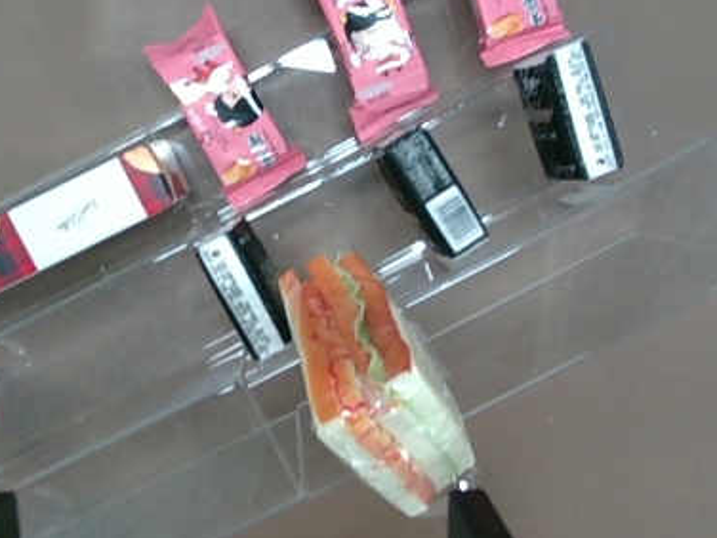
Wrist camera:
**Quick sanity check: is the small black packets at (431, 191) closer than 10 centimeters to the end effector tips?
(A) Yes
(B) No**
B

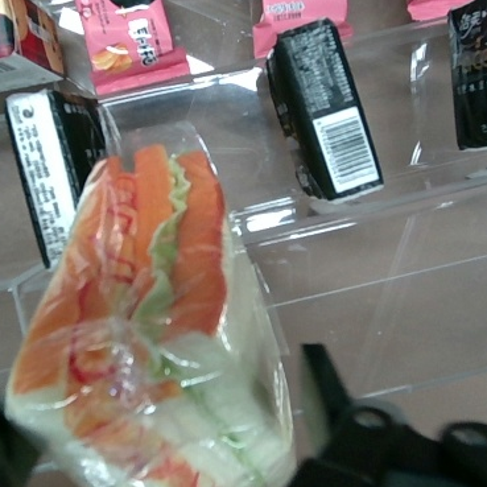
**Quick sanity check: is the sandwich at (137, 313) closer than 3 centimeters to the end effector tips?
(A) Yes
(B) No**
B

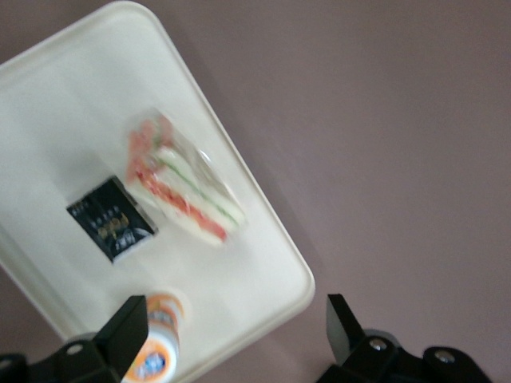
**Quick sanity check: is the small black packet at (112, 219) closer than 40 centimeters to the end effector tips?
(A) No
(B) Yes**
B

